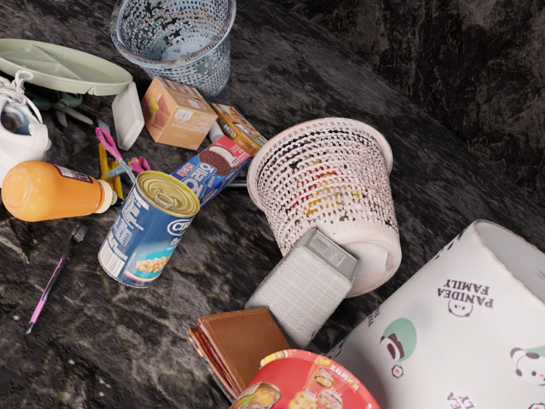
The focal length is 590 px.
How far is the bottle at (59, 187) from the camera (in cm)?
68.2
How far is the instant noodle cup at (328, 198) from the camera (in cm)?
106.2
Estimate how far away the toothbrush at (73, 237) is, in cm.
60.2
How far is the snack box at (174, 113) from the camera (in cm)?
102.7
